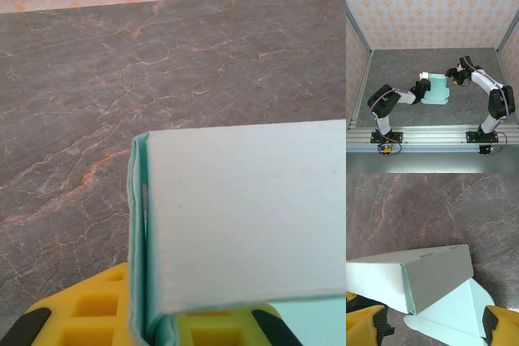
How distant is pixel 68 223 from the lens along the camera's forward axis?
169 millimetres

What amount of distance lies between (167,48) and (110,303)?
0.282 meters

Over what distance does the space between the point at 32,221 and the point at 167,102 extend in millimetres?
145

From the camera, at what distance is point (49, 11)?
13.59 inches

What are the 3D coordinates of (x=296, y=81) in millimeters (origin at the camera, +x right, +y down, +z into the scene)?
(113, -85, 273)

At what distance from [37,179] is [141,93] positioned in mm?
119

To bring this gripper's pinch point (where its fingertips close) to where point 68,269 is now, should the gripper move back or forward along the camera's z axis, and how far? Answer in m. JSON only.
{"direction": "forward", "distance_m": 0.059}

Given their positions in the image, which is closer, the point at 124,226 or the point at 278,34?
the point at 124,226

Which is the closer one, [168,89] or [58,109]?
[58,109]

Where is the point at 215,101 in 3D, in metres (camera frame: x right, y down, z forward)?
(0.037, -0.062, 0.249)

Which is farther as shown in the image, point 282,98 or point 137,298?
point 282,98

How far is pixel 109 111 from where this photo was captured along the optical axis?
234 millimetres

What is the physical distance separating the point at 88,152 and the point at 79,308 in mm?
155

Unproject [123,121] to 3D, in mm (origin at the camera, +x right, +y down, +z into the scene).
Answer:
(-41, -42, 227)

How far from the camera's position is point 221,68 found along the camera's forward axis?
0.281 metres

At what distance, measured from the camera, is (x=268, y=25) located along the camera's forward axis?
34.0cm

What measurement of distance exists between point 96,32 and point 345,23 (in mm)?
290

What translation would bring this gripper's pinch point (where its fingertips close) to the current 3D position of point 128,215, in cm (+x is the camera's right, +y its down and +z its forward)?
(-2.0, -0.9, 8.2)

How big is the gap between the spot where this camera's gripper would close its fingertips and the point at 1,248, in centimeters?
11.2

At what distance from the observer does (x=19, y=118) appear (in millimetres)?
223

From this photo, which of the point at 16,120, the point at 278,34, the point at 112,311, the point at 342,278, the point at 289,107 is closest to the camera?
the point at 342,278

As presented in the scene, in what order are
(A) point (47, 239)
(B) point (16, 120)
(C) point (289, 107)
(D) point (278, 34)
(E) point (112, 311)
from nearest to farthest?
(E) point (112, 311) < (A) point (47, 239) < (B) point (16, 120) < (C) point (289, 107) < (D) point (278, 34)

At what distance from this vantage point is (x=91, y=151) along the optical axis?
206mm

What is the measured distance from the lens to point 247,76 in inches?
10.83

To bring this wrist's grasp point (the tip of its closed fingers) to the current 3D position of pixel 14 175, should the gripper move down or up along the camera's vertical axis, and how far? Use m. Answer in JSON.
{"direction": "up", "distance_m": 0.033}

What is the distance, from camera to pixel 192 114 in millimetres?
237

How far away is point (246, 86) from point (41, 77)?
19.1 centimetres
